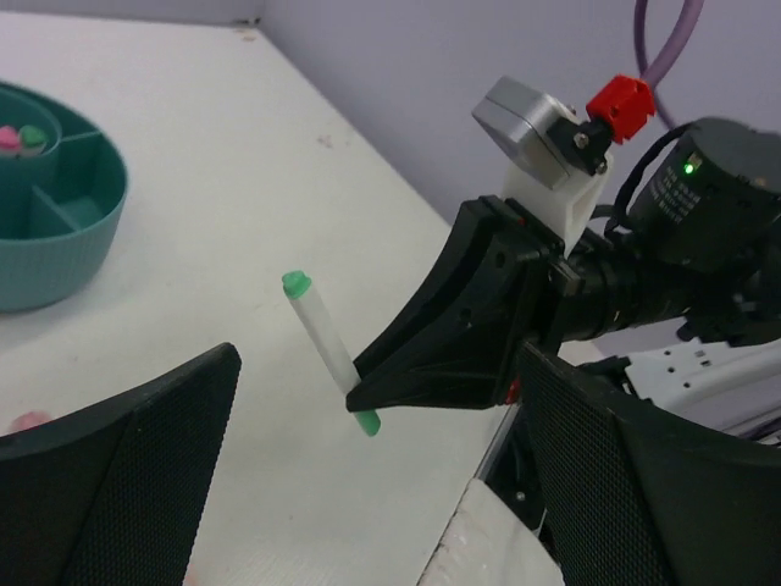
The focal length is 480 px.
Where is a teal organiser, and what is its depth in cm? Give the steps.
Location: (64, 192)
Edge pixels: (63, 105), (63, 298)
Span in pixels = 298 − 105 = 193 px
Real span ≈ 14.4 cm
Distance from the camera = focal length × real span / span in pixels = 480 × 14.4 / 193 = 35.8 cm
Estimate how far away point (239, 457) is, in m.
0.37
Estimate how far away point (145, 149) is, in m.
0.50
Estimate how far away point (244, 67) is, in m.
0.71
